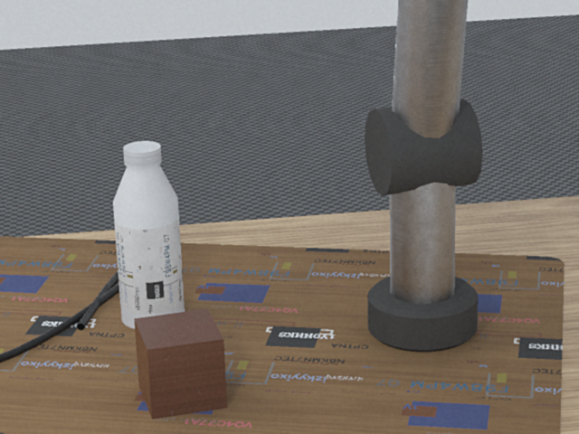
Q1. Depth reading at the block at 180,363? Tell me briefly.
A1. Maybe 3.8 feet.

Q2. What depth does the camera see the bottle at 147,237 at? Tell me briefly.
A2. 4.2 feet or so.

Q3. From where this photo was taken, how far away is the spot at pixel 143,203? Tell me briefly.
A3. Estimated at 4.1 feet.

